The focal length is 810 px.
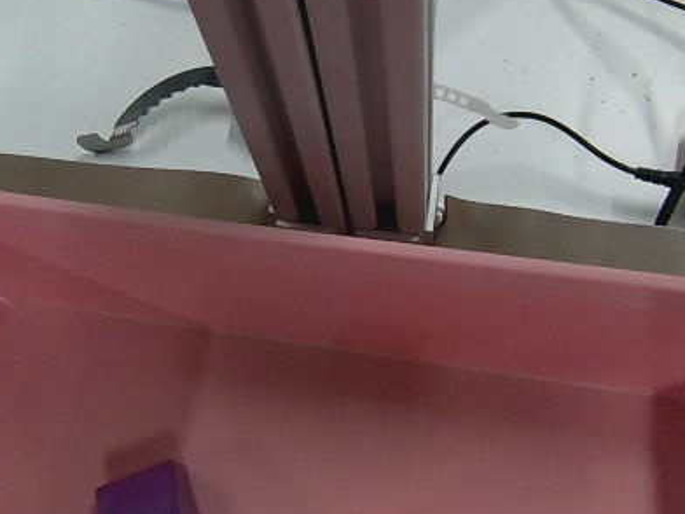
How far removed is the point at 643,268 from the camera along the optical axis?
0.336 meters

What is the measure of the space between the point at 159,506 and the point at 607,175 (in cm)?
31.3

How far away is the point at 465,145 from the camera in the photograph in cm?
48.6

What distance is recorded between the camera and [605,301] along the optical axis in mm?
247

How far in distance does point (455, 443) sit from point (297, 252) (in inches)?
4.44

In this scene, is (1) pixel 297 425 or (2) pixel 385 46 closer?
(2) pixel 385 46

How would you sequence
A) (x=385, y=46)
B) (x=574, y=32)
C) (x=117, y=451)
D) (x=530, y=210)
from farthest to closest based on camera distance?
(x=574, y=32), (x=530, y=210), (x=117, y=451), (x=385, y=46)

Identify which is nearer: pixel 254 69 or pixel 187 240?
pixel 254 69

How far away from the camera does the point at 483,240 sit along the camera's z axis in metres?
0.346

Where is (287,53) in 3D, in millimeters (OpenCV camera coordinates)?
(-15, -55, 219)

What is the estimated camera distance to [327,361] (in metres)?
0.334

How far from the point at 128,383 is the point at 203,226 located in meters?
0.114

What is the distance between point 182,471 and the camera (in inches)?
12.33

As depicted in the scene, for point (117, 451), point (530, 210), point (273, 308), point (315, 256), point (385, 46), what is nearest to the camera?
point (385, 46)

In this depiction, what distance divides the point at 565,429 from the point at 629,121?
0.781ft

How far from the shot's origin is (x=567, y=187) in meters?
0.469

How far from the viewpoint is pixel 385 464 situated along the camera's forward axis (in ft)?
1.037

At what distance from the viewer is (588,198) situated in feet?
1.527

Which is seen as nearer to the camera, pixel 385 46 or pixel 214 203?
pixel 385 46

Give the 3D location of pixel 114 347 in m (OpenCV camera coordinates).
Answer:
(-0.097, 0.038, 0.344)

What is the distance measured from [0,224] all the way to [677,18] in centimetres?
42.0

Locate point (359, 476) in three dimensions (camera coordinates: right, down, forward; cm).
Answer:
(0.6, 8.5, 31.5)

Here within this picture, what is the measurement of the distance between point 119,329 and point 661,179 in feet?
0.960
